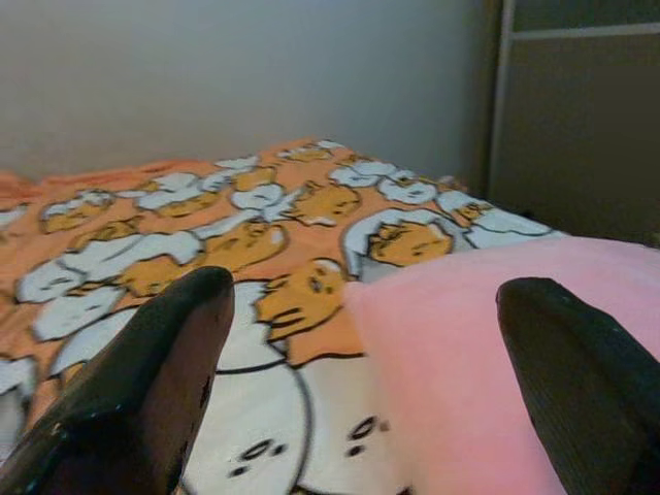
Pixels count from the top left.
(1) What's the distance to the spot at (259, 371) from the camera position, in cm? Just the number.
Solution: 38.2
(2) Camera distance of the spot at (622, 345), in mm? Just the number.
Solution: 68
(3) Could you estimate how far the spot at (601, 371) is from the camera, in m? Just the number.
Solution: 0.065
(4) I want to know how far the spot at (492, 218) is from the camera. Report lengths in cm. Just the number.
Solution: 62.9
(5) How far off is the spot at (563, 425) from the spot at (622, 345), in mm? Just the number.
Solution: 19
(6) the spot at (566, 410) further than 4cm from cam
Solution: yep
